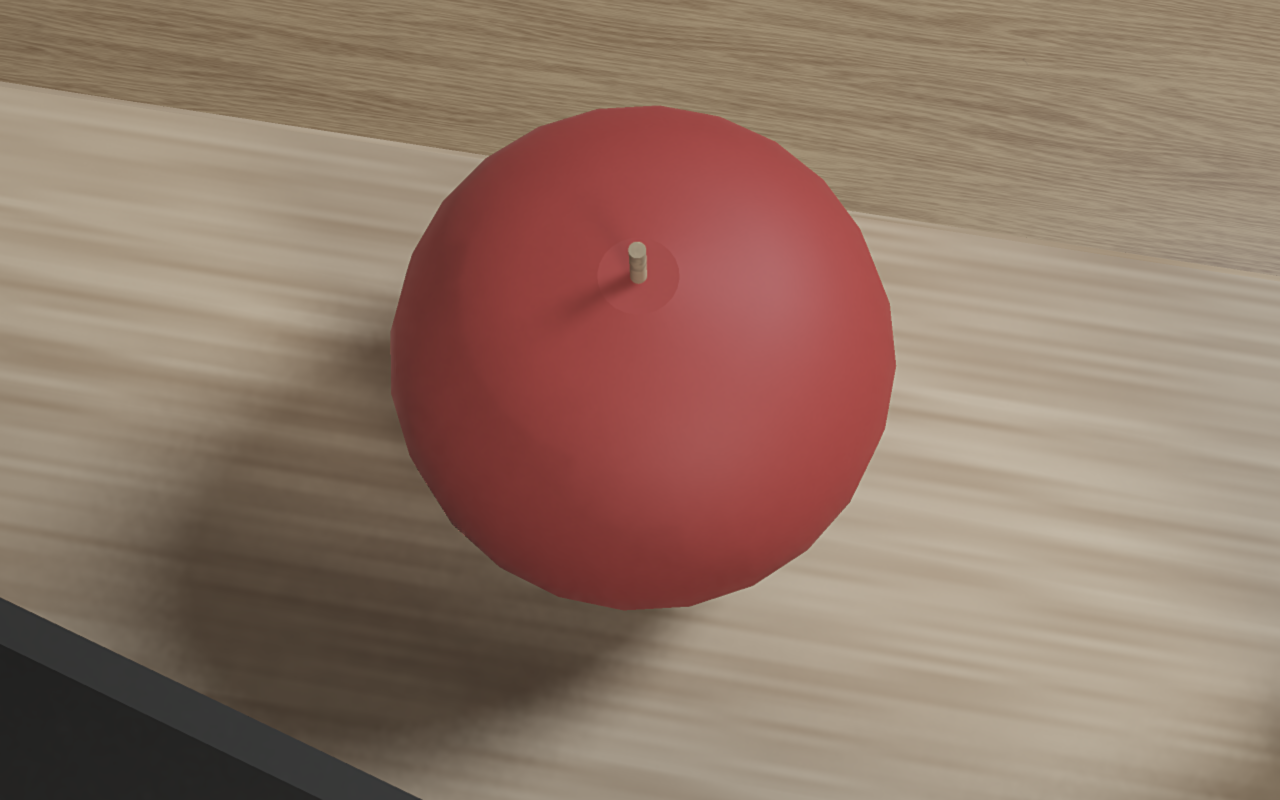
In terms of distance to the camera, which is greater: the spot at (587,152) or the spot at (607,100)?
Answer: It's the spot at (607,100).
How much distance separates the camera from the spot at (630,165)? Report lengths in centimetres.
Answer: 26.1 cm from the camera.
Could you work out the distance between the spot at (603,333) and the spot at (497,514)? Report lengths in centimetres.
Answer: About 3.5 cm apart.
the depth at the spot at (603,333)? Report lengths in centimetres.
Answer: Looks like 25.1 cm.
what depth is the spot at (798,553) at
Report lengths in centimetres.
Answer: Roughly 28.2 cm.
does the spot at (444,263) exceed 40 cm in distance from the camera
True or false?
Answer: false
